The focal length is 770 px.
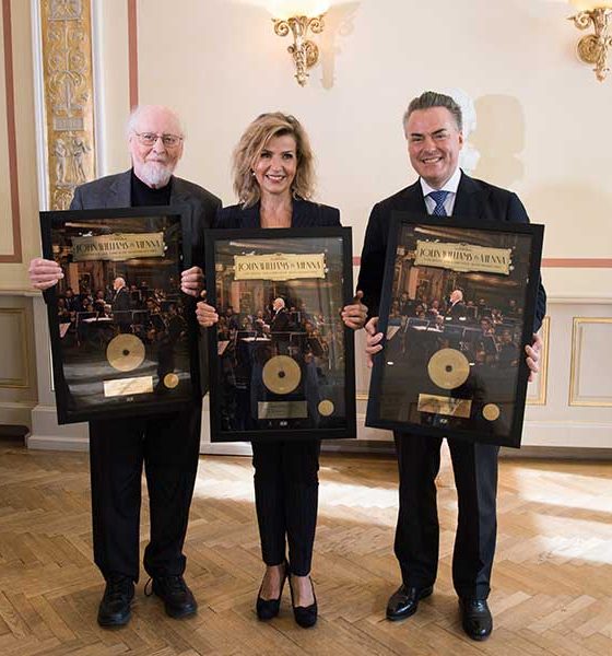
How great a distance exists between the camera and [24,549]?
2873mm

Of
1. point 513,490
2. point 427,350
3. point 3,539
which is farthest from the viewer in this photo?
point 513,490

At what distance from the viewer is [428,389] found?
2.07 m

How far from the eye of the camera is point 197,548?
2.88 metres

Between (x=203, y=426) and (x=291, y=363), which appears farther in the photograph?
(x=203, y=426)

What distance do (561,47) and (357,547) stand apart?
258 centimetres

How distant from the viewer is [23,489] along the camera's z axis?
354 centimetres

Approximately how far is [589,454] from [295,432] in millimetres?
2466

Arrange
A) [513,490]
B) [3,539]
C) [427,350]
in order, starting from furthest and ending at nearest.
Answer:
[513,490]
[3,539]
[427,350]

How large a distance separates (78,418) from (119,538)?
0.43 meters

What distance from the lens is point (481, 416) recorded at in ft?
6.70

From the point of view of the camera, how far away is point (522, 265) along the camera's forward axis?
198cm

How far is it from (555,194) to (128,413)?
2603 mm

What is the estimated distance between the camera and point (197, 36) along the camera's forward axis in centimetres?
391

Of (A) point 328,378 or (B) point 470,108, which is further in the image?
(B) point 470,108

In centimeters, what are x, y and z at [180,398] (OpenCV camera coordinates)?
(-36, 20, 219)

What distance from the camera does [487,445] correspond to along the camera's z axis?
220 cm

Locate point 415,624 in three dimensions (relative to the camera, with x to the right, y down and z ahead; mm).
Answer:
(333, 899, 2318)

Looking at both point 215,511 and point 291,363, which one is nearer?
point 291,363

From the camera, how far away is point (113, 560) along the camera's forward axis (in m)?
2.32

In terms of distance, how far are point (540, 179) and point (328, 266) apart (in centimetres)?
216

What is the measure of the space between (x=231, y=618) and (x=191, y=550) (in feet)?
1.77

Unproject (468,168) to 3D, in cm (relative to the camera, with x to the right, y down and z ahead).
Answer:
(80, -78, 376)
